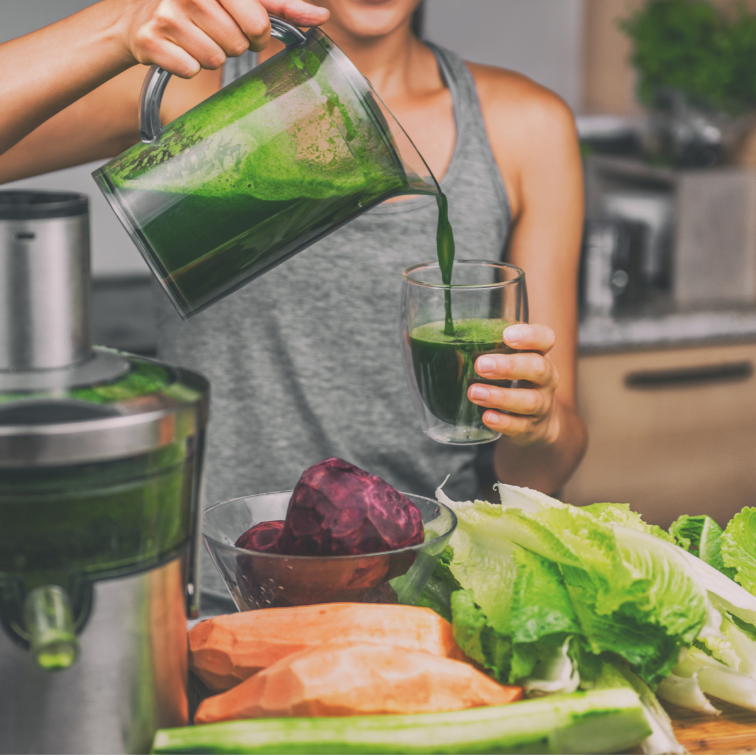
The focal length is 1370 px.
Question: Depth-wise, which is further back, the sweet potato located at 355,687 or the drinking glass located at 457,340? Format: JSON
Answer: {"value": "drinking glass"}

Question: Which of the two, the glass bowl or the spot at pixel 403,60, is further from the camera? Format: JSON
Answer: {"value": "spot at pixel 403,60"}

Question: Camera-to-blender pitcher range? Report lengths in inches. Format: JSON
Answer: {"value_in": 31.5}

